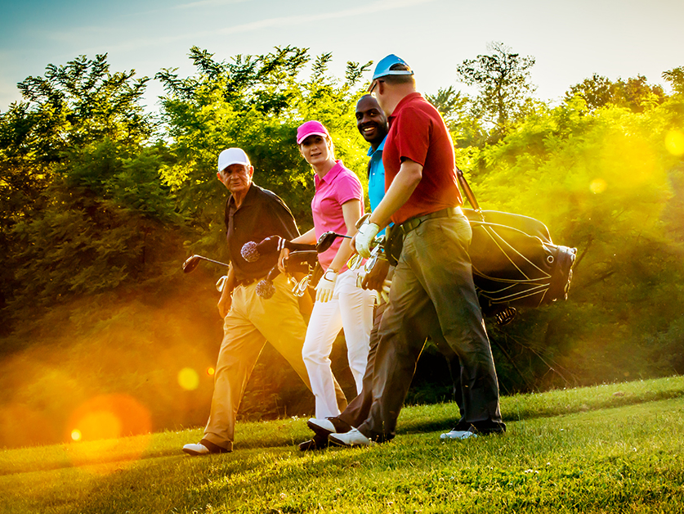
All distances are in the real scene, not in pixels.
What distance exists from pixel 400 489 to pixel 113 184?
23.6 meters

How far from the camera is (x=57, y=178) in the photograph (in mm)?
28820

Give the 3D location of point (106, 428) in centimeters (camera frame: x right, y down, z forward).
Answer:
(-724, 528, 2492)

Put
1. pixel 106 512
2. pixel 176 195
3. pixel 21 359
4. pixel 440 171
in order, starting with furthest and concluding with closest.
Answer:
1. pixel 21 359
2. pixel 176 195
3. pixel 440 171
4. pixel 106 512

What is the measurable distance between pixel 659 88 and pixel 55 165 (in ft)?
109

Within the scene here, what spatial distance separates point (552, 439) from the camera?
4.81 m

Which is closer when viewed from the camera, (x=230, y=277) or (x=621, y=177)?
(x=230, y=277)

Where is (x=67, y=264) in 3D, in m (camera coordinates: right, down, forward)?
(-8.97, 0.25, 26.55)

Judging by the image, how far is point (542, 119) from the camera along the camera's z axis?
2933cm

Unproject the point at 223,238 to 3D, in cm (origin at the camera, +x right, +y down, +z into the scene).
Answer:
(-327, -51, 2221)

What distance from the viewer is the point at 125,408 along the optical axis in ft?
79.6

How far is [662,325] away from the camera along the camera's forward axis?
91.0 ft

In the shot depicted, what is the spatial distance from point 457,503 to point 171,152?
2261cm

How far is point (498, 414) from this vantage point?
5.20m

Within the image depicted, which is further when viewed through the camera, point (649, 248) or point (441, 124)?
point (649, 248)

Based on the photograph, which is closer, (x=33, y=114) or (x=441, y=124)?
(x=441, y=124)

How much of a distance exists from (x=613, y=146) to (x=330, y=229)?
22.4 meters

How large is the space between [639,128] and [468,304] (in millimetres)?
26690

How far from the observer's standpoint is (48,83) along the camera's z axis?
3546 cm

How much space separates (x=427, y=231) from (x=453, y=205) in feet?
0.91

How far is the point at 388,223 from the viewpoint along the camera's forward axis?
5.14 metres

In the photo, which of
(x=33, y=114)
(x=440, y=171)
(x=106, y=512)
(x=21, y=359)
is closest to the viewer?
(x=106, y=512)

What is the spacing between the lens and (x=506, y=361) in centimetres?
2523
